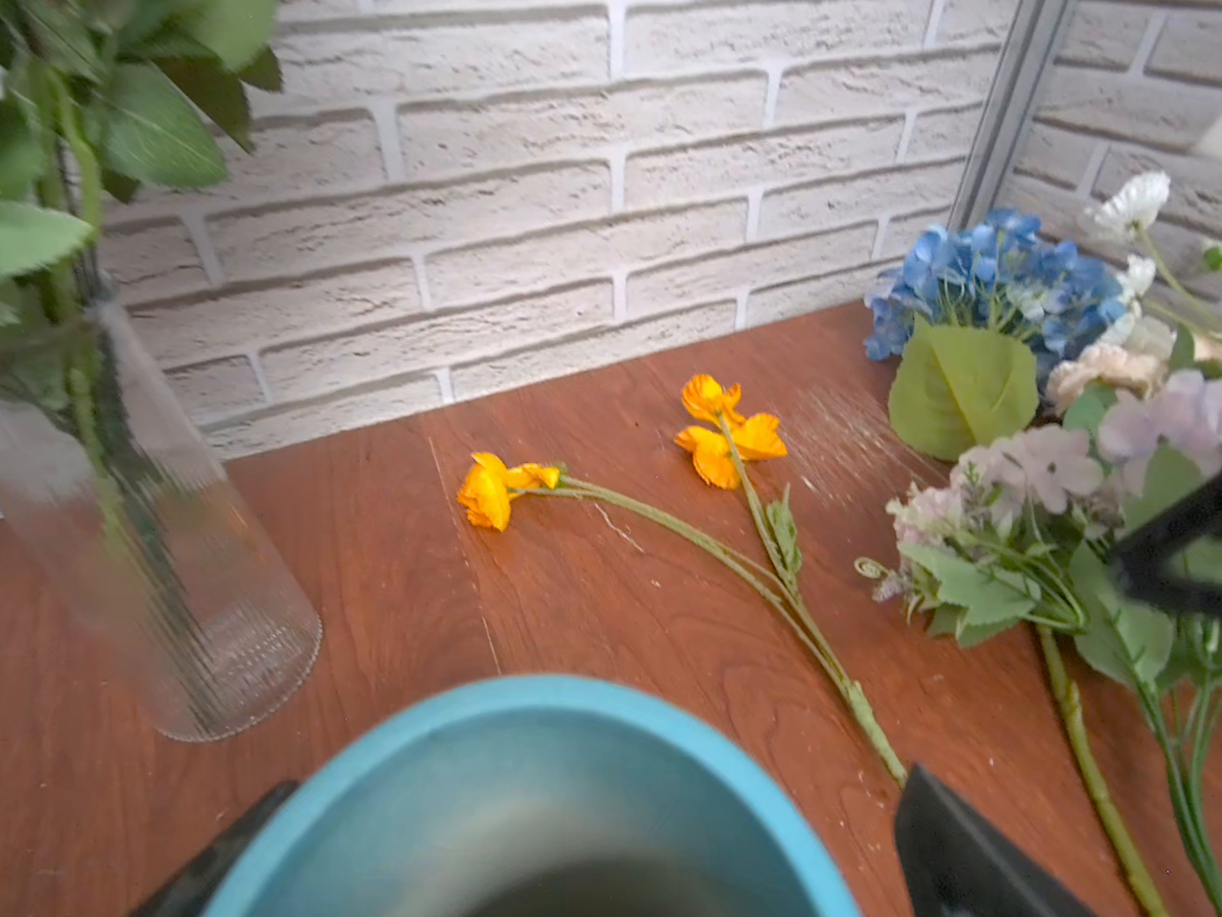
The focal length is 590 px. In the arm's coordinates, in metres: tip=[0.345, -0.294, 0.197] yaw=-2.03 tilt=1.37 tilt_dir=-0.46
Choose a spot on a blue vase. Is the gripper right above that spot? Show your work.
Blue vase: at (527, 710)
Spot straight below the gripper: (609, 796)
Error right in the image ≈ -0.010 m
Error up in the image ≈ 0.000 m
Image right, in the arm's axes = (cos(yaw), sin(yaw)) = (cos(-2.03), sin(-2.03)) = (-0.443, -0.896)
Image up, in the arm's axes = (-sin(yaw), cos(yaw)) = (0.896, -0.443)
Move = error right × image right + error up × image up = -0.010 × (-0.443, -0.896) + 0.000 × (0.896, -0.443) = (0.004, 0.009) m
Target = tip + move = (0.345, -0.294) + (0.004, 0.009) = (0.349, -0.285) m
Length of the move = √(0.004² + 0.009²) = 0.010 m
Lined up (within 0.02 m)? 0.010 < 0.02, so yes
